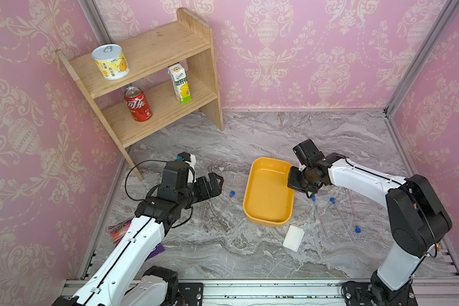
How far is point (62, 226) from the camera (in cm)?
77.2
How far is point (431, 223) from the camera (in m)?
0.489
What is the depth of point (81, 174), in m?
0.854
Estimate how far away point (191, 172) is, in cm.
65.1
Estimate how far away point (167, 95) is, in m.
0.991
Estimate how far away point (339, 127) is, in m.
1.173
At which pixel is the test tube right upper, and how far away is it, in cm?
(332, 199), 95.2 cm
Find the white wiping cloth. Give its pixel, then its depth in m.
(294, 236), 0.863 m
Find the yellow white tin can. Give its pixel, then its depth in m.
(110, 59), 0.672 m
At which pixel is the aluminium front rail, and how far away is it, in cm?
(220, 296), 76.8 cm
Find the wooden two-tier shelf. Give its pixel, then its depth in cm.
(135, 85), 115.6 cm
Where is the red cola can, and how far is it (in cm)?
(135, 97), 82.1 cm
